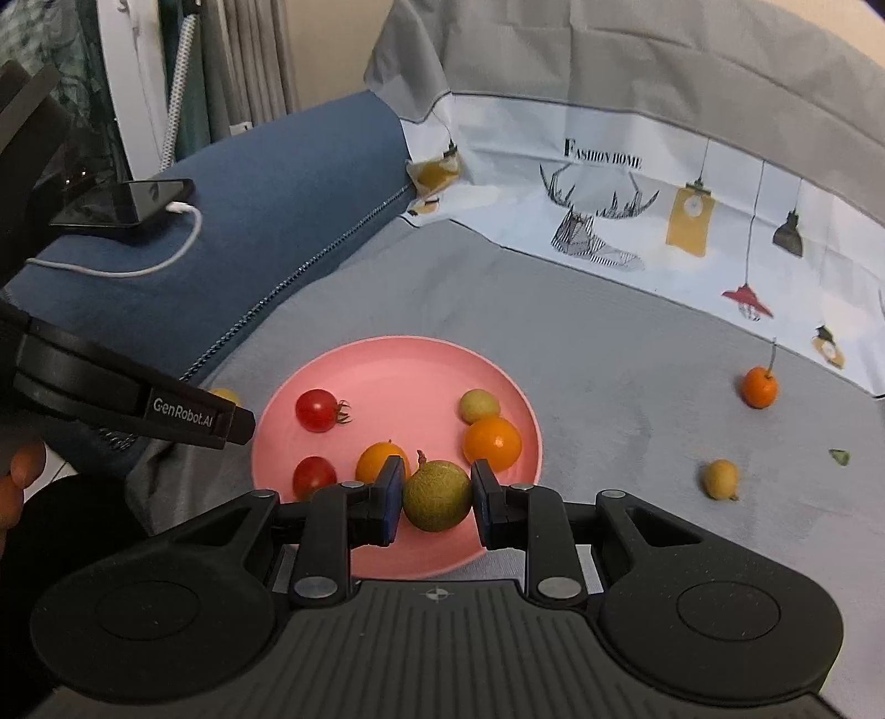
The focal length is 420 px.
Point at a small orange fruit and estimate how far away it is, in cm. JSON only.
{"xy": [759, 389], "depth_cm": 29.9}
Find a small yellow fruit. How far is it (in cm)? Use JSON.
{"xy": [720, 479], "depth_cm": 24.8}
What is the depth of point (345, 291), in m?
0.398
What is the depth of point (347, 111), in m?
0.475
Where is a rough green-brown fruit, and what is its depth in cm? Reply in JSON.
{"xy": [437, 495], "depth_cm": 12.2}
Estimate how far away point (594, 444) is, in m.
0.297
